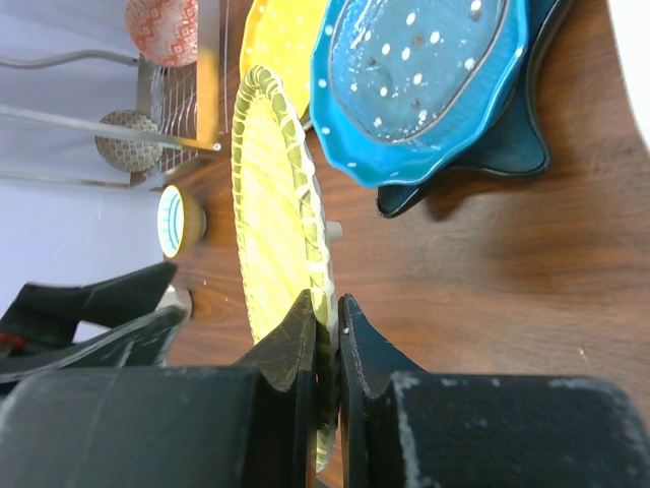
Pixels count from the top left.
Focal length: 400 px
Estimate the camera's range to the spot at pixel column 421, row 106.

About 11.3 inches.

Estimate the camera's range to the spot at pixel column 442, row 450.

About 1.2 inches.

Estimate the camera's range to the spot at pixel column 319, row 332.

About 4.4 inches.

